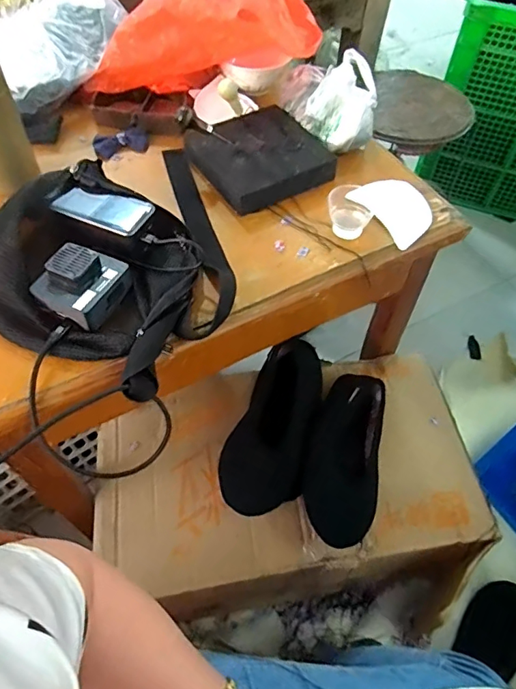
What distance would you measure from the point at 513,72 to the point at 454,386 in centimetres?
78.8

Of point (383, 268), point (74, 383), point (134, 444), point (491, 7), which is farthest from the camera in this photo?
point (491, 7)

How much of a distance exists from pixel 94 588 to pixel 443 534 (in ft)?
1.68

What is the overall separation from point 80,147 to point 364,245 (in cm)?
41.1

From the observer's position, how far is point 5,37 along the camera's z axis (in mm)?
702

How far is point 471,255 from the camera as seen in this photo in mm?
1317

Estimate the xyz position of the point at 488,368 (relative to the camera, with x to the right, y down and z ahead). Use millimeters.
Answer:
(547, 57, 1150)

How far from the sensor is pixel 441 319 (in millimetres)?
1254

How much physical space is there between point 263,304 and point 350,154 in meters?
0.30

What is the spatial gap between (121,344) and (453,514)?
1.724ft

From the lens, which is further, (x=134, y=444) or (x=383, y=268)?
(x=134, y=444)

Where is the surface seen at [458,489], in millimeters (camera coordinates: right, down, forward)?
(291, 210, 704)

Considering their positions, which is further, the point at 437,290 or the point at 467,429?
the point at 437,290

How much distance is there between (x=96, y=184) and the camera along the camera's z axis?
1.782 feet

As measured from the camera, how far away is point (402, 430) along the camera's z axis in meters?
0.74

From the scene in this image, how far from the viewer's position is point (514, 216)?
1.46 meters

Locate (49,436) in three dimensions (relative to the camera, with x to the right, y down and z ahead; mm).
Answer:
(-232, 102, 539)

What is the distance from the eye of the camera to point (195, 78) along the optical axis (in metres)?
0.71

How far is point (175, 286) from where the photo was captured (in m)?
0.51

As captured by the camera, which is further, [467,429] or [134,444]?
[467,429]

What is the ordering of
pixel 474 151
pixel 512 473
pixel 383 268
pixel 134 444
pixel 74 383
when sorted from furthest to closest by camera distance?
1. pixel 474 151
2. pixel 512 473
3. pixel 134 444
4. pixel 383 268
5. pixel 74 383

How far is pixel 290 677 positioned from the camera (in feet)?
1.56

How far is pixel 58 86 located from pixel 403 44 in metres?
1.94
